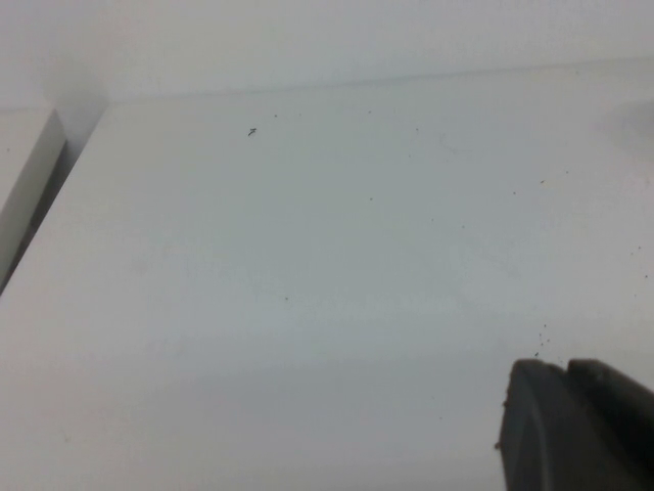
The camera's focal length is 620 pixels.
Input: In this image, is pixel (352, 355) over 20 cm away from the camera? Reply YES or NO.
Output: YES
